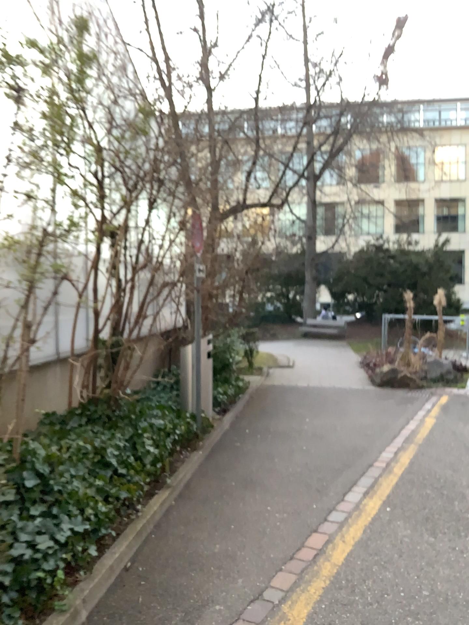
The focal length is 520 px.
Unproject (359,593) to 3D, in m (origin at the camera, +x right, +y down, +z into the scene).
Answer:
(0.64, 1.47, 2.68)

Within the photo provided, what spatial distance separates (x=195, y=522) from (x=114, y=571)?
30.6 inches

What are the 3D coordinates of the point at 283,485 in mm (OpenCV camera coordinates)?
(393, 1421, 4125)

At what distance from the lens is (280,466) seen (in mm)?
4559

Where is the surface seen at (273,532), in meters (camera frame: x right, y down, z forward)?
(0.26, 1.45, 3.34)

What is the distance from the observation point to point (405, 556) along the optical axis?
3047 millimetres

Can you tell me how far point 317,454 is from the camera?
487 cm

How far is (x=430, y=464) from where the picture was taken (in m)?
4.59

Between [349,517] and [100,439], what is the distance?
6.12ft

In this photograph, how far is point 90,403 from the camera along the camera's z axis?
4504 mm

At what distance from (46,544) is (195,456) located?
2233mm

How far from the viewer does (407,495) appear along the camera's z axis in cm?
394

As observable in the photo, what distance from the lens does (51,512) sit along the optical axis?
271 centimetres

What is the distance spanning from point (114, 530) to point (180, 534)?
416 mm

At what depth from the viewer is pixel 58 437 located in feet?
12.5

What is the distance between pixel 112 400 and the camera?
4.65 m
